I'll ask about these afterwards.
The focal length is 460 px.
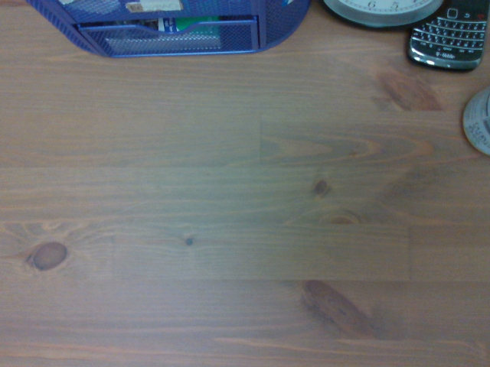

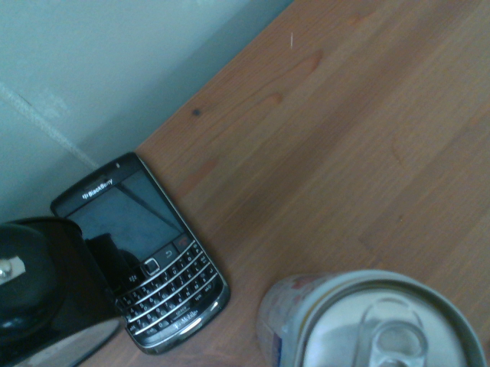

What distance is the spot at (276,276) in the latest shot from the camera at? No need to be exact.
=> The depth is 30 cm.
